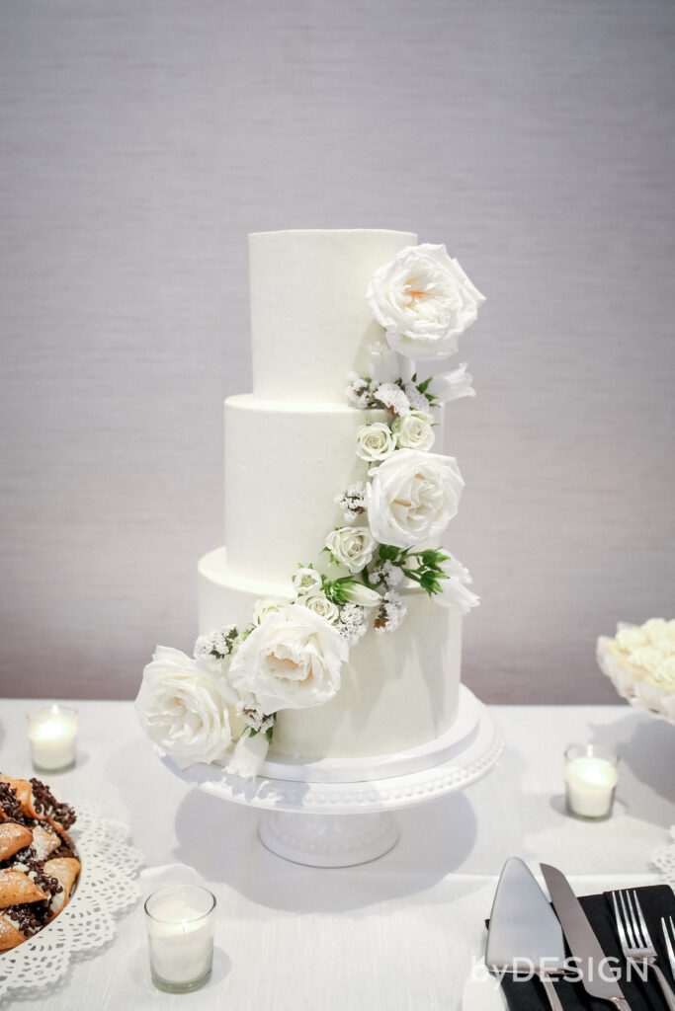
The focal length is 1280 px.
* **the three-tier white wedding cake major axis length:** 46.9 centimetres
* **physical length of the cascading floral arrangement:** 46.5 centimetres
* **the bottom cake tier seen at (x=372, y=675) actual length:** 25.0 centimetres
